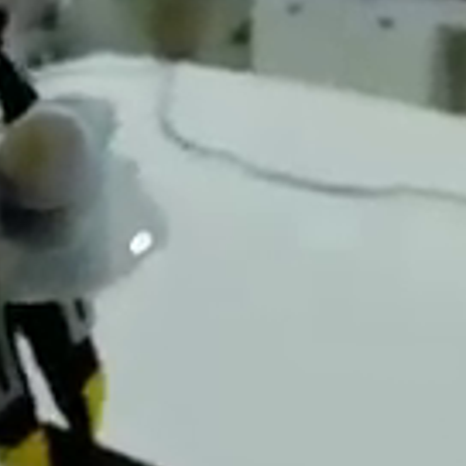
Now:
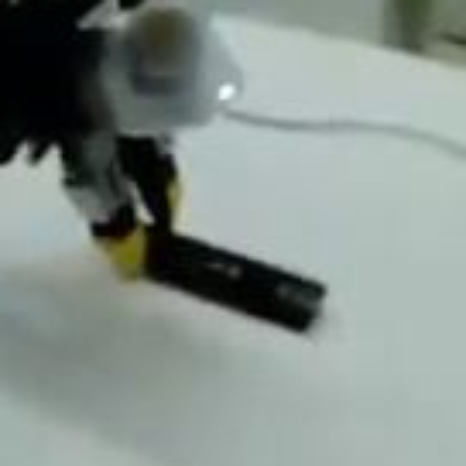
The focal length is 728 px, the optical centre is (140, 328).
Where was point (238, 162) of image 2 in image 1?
[286, 233]
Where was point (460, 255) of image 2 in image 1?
out of view
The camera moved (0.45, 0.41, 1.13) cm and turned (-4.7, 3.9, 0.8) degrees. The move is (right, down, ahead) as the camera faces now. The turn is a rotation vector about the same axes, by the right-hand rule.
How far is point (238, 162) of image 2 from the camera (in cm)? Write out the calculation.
In image 1: (286, 233)
Lens distortion: small
Without the rotation = (286, 233) rotated by (4.7, -3.9, -0.8) degrees = (235, 171)
Shift in y = 171 - 162 = 9 px, too small to triangulate
Depth by eye ≈ 64.6 cm
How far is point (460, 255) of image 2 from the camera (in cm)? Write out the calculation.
In image 1: out of view, so can't triangulate
Depth by eye ≈ 53.0 cm
